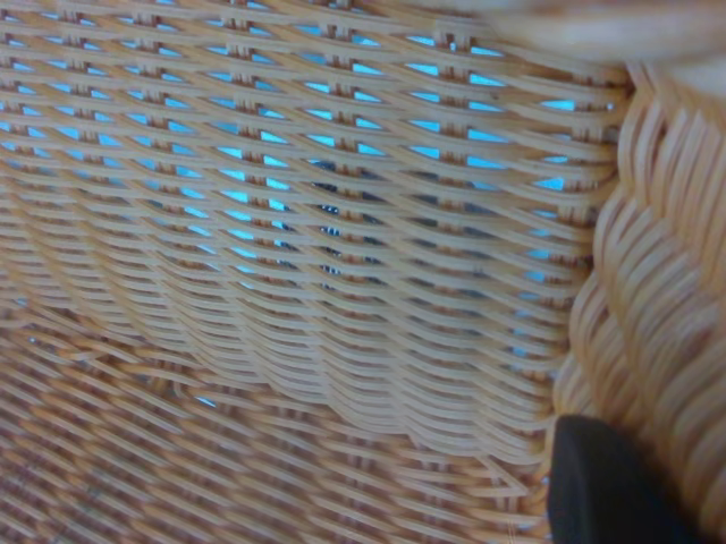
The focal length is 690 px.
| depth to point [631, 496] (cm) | 9.5 |
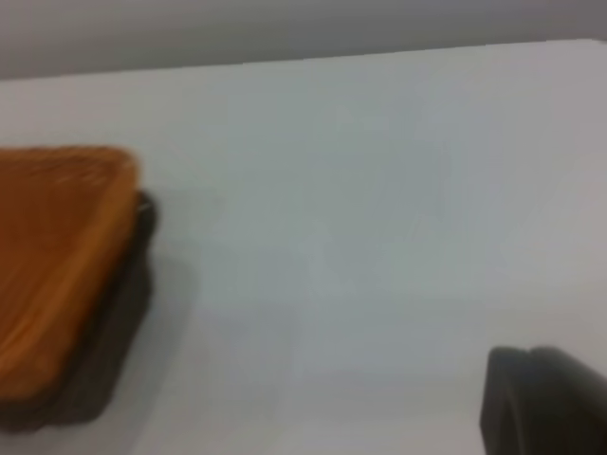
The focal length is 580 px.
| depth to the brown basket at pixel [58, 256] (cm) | 46.5 |
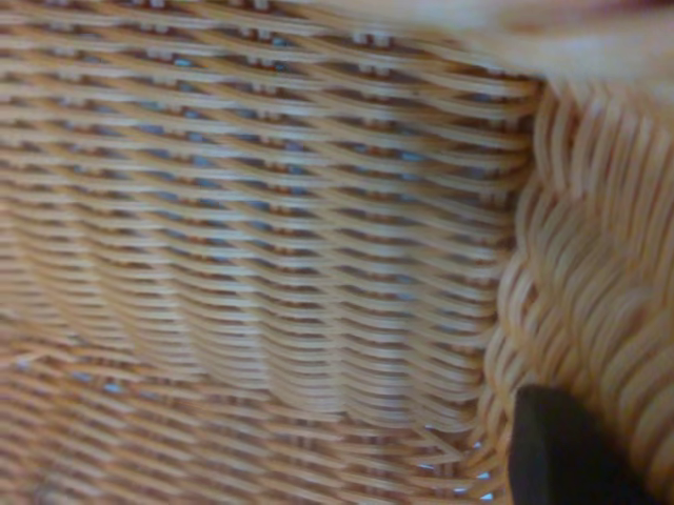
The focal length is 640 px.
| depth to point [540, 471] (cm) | 9.8 |
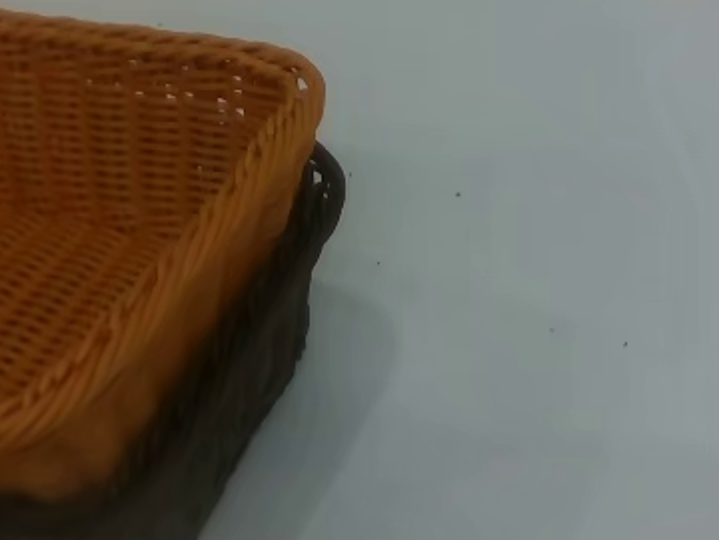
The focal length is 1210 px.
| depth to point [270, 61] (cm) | 44.4 |
